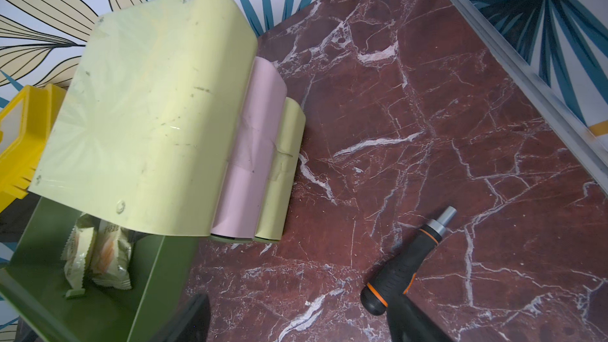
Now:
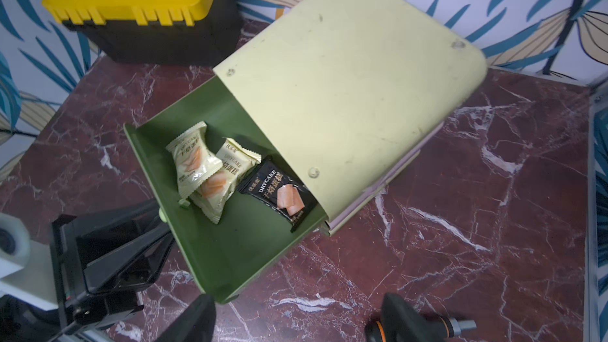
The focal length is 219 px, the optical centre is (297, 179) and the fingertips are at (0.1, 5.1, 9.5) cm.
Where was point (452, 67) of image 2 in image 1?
[190, 17]
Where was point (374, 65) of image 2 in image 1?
[134, 70]
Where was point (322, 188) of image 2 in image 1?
[133, 215]
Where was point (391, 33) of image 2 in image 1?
[138, 35]
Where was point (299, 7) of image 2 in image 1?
[72, 81]
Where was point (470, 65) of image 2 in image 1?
[203, 2]
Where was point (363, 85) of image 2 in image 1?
[132, 94]
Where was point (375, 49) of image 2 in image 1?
[132, 57]
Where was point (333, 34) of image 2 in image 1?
[100, 76]
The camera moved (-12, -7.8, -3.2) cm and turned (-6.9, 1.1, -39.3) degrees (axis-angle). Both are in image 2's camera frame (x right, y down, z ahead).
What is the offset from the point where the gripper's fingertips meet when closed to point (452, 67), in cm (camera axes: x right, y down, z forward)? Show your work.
In image 1: (190, 17)
Lens distortion: small
Corrected for the turn = (190, 17) rotated by (6.9, -1.1, 39.3) degrees = (325, -66)
Disparity in y = -66 - 67 = -133 px
Pixels from centre = -66 - 179 = -245 px
Depth = (focal length * move down - pixels from centre * move ahead) / disparity = (219 * (-7.8) - (-245) * (-3.2)) / (-133) = (-1708.2 - 784) / (-133) = -2492.2 / (-133) = 18.7 cm
Right of the camera ~ 13.3 cm
Down from the camera ~ -9.0 cm
From the fingertips = (right, down, depth) - fingertips = (13.3, -9.0, 18.7) - (0.1, 5.1, 9.5) = (13.2, -14.1, 9.2) cm
Between the fingers? no
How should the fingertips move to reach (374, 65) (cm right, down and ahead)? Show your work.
In image 1: (134, 70)
Lens distortion: small
Corrected for the turn = (134, 70) rotated by (6.9, -1.1, 39.3) degrees = (239, -57)
Disparity in x = 239 - 374 = -135 px
Pixels from centre = 239 - 297 = -58 px
Depth = (focal length * move right - pixels from centre * move ahead) / disparity = (219 * (-12) - (-58) * (-3.2)) / (-135) = (-2628 - 185.6) / (-135) = -2813.6 / (-135) = 20.8 cm
Right of the camera ~ 7.4 cm
Down from the camera ~ -10.2 cm
From the fingertips = (right, down, depth) - fingertips = (7.4, -10.2, 20.8) - (0.1, 5.1, 9.5) = (7.3, -15.3, 11.3) cm
Between the fingers? no
